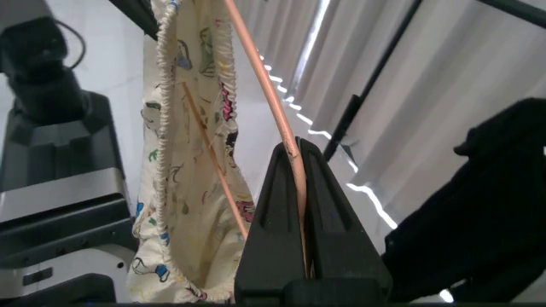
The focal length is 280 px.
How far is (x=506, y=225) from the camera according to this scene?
0.492 metres

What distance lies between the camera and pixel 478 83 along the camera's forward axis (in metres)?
1.069

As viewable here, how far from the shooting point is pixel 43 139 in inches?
16.37

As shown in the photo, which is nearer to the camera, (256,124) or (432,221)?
(432,221)

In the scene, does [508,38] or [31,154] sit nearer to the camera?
[31,154]

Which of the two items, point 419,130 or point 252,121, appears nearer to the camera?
point 419,130

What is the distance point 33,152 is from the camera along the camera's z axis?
40.0cm

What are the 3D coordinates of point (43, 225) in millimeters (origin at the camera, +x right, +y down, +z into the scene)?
(-287, 90, 341)

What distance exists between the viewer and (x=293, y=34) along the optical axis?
2057 millimetres

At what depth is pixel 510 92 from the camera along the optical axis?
3.204ft

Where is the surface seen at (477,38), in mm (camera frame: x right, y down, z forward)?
(792, -447, 1047)

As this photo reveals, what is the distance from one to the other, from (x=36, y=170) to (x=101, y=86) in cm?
163.2

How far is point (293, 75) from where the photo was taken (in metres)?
2.097

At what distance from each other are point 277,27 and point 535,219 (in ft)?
7.112

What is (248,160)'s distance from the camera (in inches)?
63.59

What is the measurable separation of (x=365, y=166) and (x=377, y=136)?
0.633ft

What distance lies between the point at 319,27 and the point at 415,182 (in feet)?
3.712

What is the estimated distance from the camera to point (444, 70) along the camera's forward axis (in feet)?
3.872

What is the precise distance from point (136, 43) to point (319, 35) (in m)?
1.482

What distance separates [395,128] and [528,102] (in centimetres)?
79.7

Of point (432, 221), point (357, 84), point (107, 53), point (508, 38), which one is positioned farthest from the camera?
point (107, 53)

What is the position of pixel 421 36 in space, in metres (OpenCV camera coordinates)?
(0.692, -0.546, 1.257)

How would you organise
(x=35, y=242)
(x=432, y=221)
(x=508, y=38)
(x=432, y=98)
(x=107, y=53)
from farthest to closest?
(x=107, y=53) → (x=432, y=98) → (x=508, y=38) → (x=432, y=221) → (x=35, y=242)
